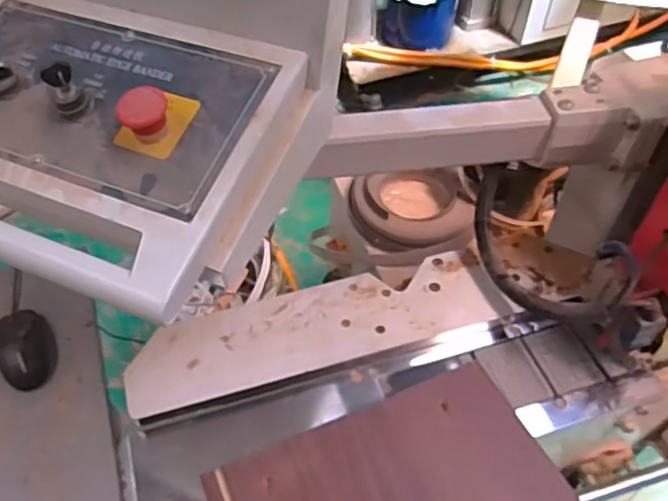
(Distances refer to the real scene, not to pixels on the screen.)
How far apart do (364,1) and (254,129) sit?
1.90m

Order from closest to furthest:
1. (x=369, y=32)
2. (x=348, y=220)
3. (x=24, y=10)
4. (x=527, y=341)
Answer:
1. (x=24, y=10)
2. (x=527, y=341)
3. (x=348, y=220)
4. (x=369, y=32)

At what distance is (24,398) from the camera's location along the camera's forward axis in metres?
0.70

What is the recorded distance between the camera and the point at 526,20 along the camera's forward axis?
2325 mm

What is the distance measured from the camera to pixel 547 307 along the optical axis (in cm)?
72.0

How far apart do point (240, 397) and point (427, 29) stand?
1.92 meters

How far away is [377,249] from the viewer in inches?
48.65

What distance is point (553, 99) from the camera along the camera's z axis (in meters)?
0.72

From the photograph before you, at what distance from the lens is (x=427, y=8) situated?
87.90 inches

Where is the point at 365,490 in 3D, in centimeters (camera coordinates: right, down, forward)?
(2.9, 23.2, 62.4)

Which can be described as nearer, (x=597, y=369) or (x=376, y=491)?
(x=376, y=491)

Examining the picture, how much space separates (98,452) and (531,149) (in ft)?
1.90

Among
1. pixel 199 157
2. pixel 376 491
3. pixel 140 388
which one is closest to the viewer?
pixel 199 157

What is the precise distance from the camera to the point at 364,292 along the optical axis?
0.78 meters

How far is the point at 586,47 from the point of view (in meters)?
1.24

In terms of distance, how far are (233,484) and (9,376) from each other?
0.933 ft

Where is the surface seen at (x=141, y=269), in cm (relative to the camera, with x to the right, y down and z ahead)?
(-13.3, 1.3, 43.1)

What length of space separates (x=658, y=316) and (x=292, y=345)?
0.37 meters

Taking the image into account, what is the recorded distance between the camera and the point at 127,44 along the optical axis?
0.54 metres

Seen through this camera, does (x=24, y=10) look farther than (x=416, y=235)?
No

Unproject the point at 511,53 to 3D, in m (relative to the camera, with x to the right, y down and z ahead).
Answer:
(0.652, -0.728, 2.410)

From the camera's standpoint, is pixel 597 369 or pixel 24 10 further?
pixel 597 369

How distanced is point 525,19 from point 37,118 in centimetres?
216.4
